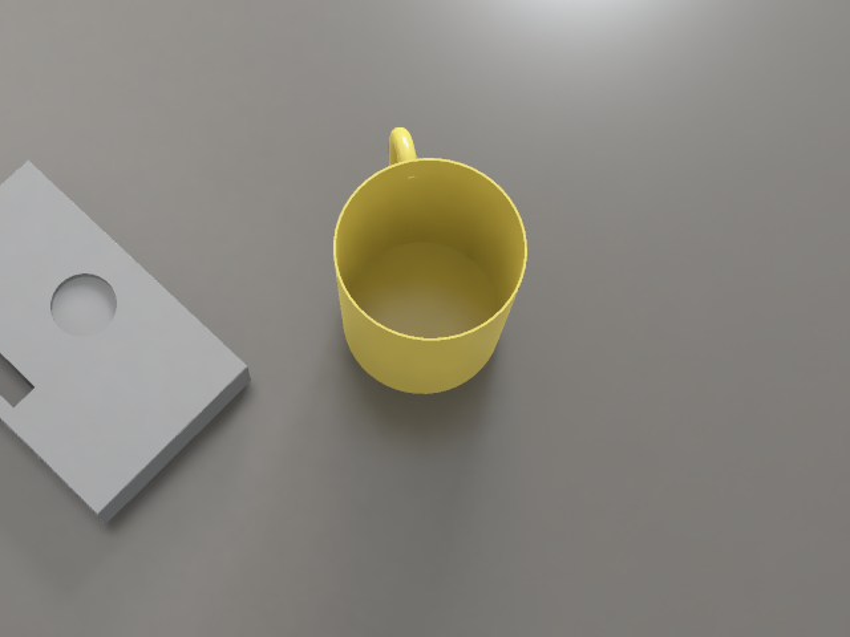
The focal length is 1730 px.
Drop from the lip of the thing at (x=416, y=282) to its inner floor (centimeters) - 11.6 cm
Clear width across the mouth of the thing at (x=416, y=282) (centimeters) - 9.7 cm
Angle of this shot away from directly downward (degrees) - 17 degrees
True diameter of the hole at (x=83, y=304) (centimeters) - 3.7 cm
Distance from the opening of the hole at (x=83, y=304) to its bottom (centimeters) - 0.5 cm
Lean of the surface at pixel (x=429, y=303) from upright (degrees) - 90 degrees
